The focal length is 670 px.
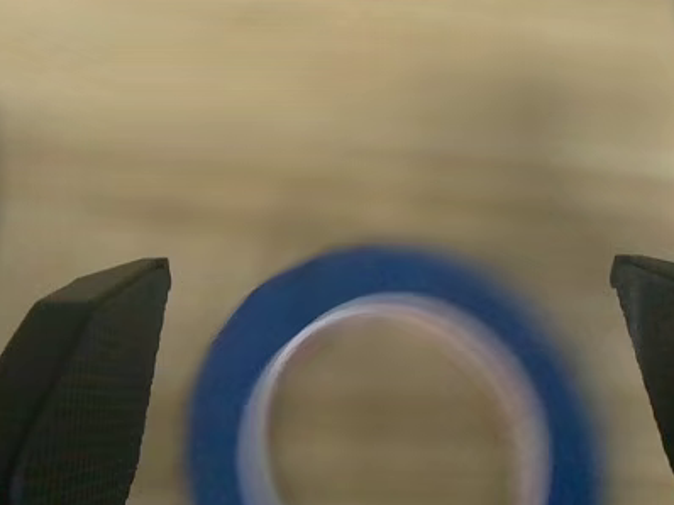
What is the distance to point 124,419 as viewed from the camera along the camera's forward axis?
8.2cm

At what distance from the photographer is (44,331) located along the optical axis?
0.236ft

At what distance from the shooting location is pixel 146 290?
0.091 m

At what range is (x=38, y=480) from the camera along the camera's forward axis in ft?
0.200

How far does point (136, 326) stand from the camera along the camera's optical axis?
0.286 feet

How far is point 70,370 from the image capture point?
6.7cm

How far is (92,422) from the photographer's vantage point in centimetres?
7.2

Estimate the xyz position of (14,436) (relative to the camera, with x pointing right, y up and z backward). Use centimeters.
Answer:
(-2.9, -1.6, -6.0)

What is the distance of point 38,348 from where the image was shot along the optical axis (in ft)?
0.228

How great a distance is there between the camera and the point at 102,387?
0.245 feet
